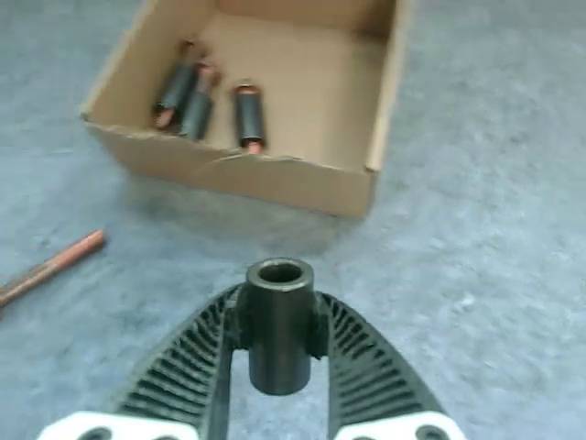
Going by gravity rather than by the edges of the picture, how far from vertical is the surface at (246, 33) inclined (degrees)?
89 degrees
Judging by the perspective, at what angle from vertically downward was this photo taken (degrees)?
27 degrees
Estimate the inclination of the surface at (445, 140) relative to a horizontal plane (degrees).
0 degrees
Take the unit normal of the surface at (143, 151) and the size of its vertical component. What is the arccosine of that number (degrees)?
87 degrees
